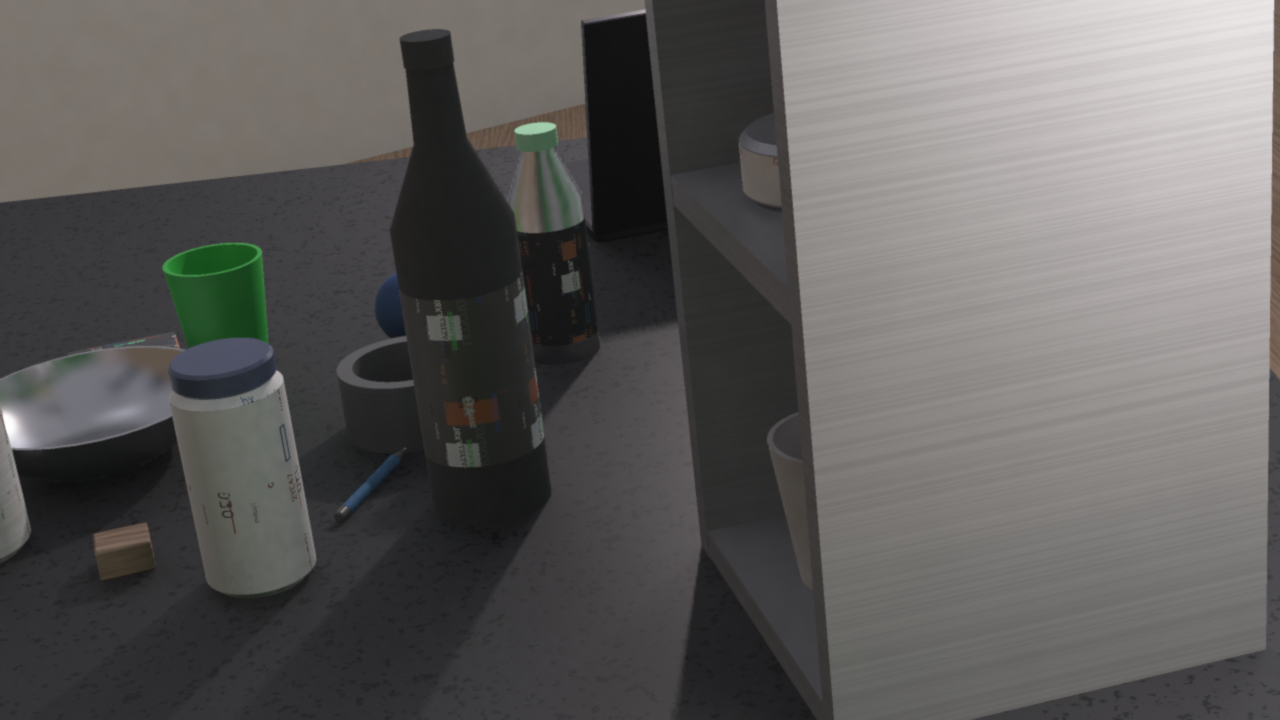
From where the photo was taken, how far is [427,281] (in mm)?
1205

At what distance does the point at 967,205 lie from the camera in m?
0.91

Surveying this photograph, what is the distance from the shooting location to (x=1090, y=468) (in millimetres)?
972

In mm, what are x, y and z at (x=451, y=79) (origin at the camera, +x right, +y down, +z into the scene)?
(-110, -164, 1188)

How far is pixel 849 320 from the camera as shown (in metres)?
0.91

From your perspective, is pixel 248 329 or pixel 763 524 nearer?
pixel 763 524

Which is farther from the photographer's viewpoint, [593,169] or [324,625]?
[593,169]

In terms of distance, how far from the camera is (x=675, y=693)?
3.464ft

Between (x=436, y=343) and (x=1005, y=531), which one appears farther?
(x=436, y=343)

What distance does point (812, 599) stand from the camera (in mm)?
1097

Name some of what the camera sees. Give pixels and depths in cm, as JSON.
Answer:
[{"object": "jar", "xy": [241, 467], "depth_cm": 116.7}, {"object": "pen", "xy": [368, 487], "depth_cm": 131.8}]

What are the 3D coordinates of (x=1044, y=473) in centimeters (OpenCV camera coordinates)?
(19.2, 5.4, 96.6)

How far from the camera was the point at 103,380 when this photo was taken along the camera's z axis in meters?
1.49

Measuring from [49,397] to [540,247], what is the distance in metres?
0.37

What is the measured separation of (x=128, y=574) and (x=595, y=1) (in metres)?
3.48

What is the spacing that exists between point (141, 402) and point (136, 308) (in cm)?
25.8

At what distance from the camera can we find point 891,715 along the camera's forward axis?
3.254ft

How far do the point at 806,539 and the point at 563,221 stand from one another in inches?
17.49
